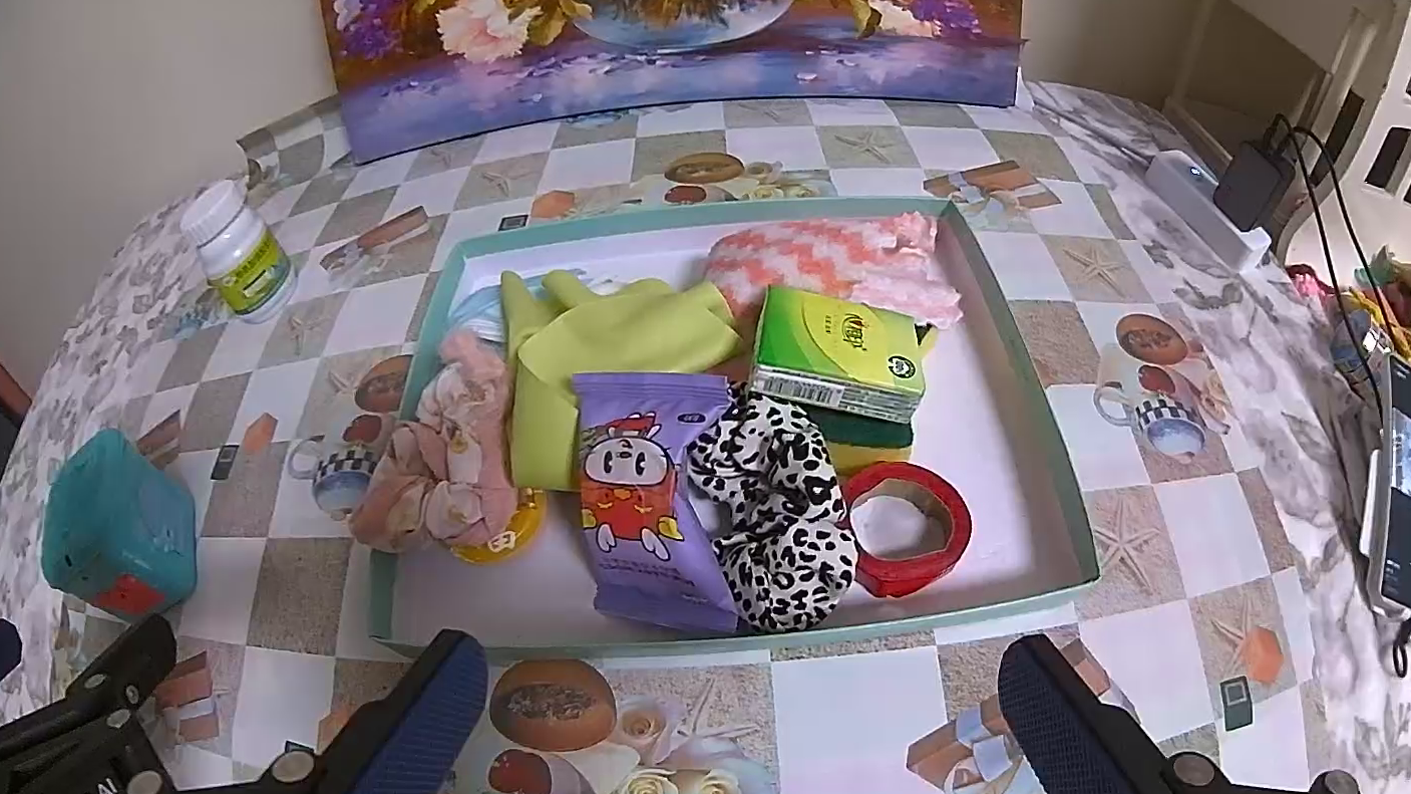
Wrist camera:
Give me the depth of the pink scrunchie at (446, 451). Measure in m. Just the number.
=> 0.231
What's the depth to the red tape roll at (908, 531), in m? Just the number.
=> 0.250
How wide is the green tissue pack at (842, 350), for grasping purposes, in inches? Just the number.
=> 2.5
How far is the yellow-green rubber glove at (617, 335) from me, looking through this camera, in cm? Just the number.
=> 24.2
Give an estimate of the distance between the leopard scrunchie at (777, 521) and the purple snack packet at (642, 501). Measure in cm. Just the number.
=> 5.0
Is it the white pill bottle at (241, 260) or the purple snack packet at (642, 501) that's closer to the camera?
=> purple snack packet
